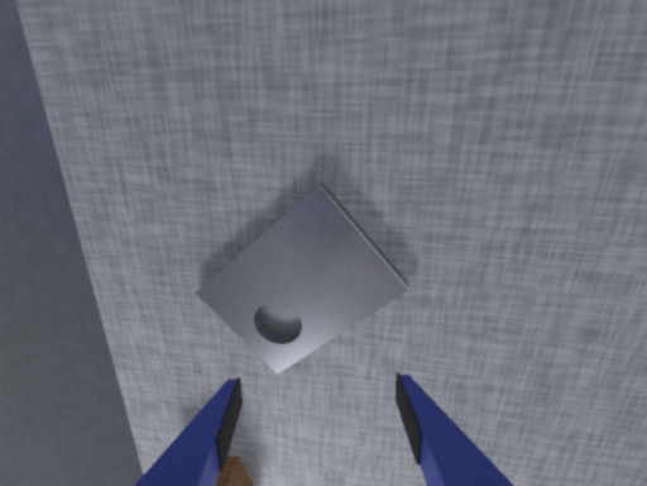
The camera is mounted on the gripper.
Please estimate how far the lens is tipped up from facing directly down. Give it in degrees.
23°

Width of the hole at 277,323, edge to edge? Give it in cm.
3 centimeters

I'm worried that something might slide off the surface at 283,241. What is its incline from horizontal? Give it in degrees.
0°

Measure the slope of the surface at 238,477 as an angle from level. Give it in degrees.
89°

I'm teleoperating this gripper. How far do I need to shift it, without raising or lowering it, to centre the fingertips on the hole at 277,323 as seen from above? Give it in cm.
5 centimeters

